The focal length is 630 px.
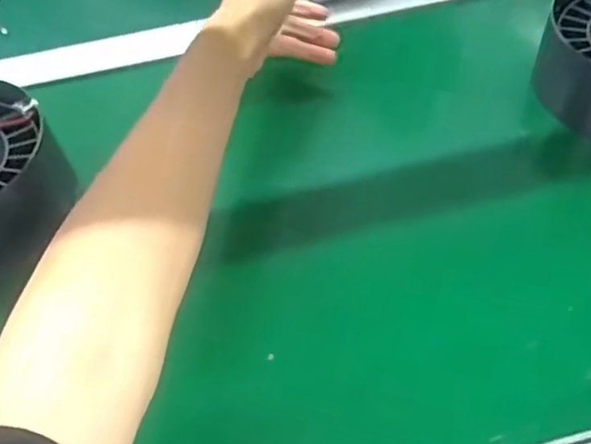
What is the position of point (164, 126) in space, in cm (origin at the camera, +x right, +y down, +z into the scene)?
(-7.2, -5.3, 35.3)

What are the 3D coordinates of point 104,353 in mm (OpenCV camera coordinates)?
(-78, 54, 262)

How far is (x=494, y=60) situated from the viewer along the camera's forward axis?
674 millimetres

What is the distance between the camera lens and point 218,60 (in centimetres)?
39.9

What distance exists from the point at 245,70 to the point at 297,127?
7.07 inches

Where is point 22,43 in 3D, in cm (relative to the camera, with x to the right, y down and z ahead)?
(-26.0, -17.1, 61.8)

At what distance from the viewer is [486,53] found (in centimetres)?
67.0

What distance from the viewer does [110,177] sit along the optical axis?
1.057 ft

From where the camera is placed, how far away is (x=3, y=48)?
0.602 m

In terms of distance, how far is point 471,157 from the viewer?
51.1 centimetres

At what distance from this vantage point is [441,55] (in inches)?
26.11

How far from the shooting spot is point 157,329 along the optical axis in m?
0.287

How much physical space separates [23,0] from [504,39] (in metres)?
0.495

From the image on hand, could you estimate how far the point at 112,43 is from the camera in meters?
0.619

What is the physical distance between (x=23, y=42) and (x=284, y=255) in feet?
1.136

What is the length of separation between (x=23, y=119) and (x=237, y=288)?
0.655ft

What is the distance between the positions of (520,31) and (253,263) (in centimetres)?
40.0

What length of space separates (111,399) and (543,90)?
0.417 m
